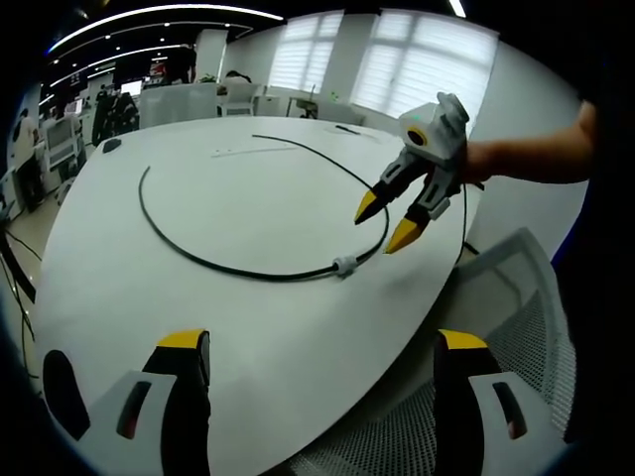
1. What depth would a depth sensor at the camera report for the spot at (214, 179), in mm? Answer in a sentence.
It's 384mm away.
2. Need the camera-distance difference: the spot at (404, 81) minus the spot at (247, 122). Measure in mm. Answer in a sentence.
My estimate is 1105mm.
3. Tell me how far into the scene the spot at (348, 311) sits, measured from the camera. Measure in mm. Tell me briefly.
Around 233mm.
4. Judge whether the spot at (237, 400) lies more than 70mm away from the camera. Write 1 for yes and 0 for no.
1
5. how far away is the spot at (343, 243) from the camera in this shot
Measure in mm. Tell me briefly.
Somewhere near 327mm.
6. Estimate how far from the lens the spot at (380, 108) is. Measure in mm. Tell me briefly.
Somewhere near 2389mm.
7. The spot at (343, 243) from the spot at (247, 122), distance, in mm? Tell me briefly.
Somewhere around 897mm.
